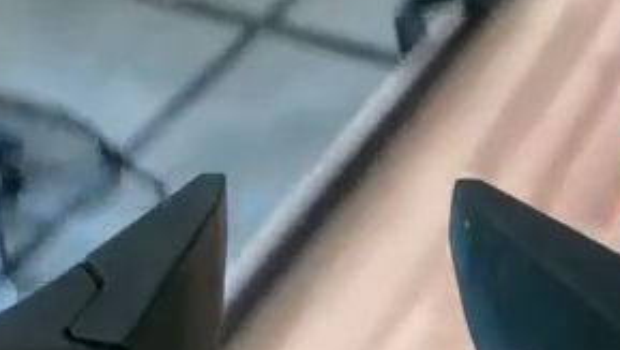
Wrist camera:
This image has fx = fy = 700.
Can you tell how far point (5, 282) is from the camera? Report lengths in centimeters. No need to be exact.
I'd estimate 185 centimeters.

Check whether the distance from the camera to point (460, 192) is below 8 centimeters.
No

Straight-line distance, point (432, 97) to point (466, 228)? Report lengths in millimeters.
They're about 538 millimeters apart.

